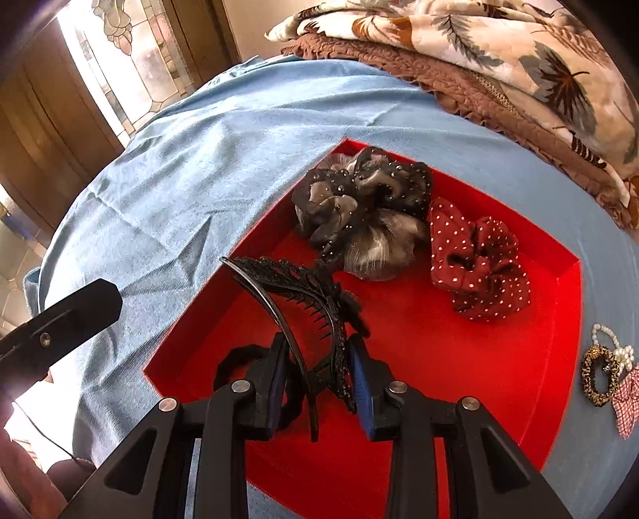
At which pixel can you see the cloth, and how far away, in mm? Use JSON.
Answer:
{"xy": [199, 179], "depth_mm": 236}

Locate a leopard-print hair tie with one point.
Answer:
(597, 375)

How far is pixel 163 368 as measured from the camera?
122 mm

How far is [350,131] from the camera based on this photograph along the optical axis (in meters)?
0.24

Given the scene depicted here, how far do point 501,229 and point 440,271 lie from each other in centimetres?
6.8

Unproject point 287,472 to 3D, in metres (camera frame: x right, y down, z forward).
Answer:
(-0.016, 0.114, 0.107)

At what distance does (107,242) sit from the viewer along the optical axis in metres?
0.22

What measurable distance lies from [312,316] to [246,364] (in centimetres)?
5.0

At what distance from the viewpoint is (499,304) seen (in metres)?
0.12

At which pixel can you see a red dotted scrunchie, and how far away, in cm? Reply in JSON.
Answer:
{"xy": [479, 263], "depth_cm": 11.8}

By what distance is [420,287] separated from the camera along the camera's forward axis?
0.492 feet

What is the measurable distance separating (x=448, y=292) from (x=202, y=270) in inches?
7.12

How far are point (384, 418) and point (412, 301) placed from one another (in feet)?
0.31

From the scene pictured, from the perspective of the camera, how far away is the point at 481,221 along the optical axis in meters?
0.14

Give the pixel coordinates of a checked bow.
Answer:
[627,399]

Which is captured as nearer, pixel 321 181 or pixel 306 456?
pixel 306 456

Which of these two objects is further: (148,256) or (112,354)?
(148,256)

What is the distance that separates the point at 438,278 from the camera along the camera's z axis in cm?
11.9

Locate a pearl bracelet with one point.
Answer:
[616,351]

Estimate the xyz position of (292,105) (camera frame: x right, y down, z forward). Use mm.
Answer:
(-34, -242, 289)

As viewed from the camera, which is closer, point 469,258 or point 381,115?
point 469,258

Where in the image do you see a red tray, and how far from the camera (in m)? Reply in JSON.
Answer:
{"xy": [479, 379], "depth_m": 0.120}

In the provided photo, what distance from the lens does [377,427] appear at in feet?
0.21
